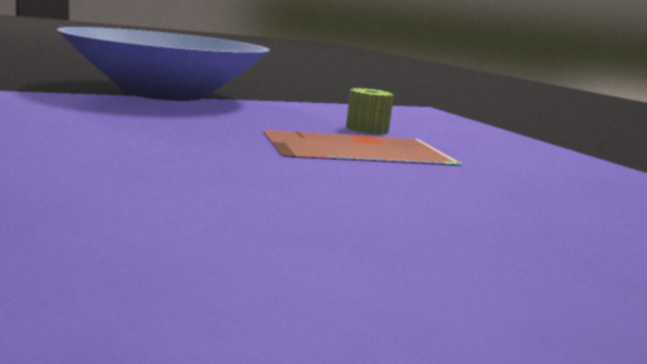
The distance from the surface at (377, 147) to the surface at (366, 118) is 4 cm.
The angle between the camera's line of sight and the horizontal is 15 degrees.
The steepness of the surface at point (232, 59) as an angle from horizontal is 46 degrees.
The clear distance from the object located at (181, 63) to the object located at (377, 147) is 6 cm.
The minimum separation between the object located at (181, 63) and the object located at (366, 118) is 6 cm.
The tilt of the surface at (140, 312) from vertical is 90 degrees.
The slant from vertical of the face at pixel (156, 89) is 51 degrees.
